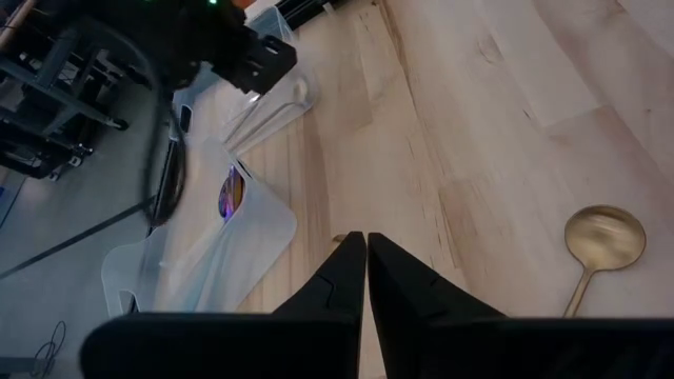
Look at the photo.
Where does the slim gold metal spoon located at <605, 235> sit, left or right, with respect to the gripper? right
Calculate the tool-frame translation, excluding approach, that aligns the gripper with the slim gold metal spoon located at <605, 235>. right 152 mm, down 40 mm
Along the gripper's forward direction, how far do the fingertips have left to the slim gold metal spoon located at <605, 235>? about 89 mm
